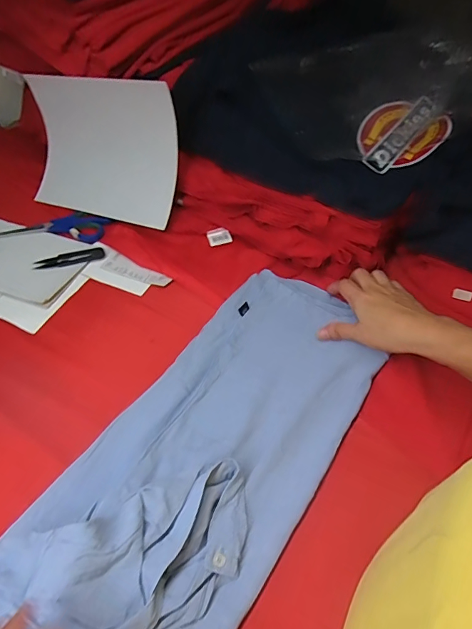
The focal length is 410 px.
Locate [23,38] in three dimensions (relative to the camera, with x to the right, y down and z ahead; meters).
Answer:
(-0.299, -0.389, 0.574)

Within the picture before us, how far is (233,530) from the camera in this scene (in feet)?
1.168

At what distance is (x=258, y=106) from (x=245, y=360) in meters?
0.376

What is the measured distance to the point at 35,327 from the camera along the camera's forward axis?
515 mm

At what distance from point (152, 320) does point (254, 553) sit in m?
0.288

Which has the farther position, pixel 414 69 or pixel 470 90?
pixel 414 69

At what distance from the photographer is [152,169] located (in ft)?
2.009

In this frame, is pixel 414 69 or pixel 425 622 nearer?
pixel 425 622

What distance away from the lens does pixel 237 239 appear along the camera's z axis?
2.008ft

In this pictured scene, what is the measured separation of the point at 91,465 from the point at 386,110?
2.241ft

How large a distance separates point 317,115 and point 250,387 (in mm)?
438

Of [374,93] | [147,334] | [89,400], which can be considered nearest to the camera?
[89,400]

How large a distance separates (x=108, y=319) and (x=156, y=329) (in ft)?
0.223

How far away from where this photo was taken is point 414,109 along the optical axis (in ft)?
2.208

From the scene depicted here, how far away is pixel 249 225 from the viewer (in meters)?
0.583

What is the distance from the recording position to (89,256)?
59.1cm

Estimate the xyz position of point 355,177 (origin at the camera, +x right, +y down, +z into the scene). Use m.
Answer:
(0.166, -0.189, 0.565)

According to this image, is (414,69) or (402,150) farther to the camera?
(414,69)

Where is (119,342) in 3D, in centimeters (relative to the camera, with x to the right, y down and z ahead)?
(-14.4, 3.5, 50.3)

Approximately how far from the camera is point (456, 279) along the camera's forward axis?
0.527 meters

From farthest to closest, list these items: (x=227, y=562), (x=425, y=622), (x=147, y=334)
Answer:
1. (x=147, y=334)
2. (x=227, y=562)
3. (x=425, y=622)

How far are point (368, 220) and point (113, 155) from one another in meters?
0.395

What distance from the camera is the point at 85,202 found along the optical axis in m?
0.679
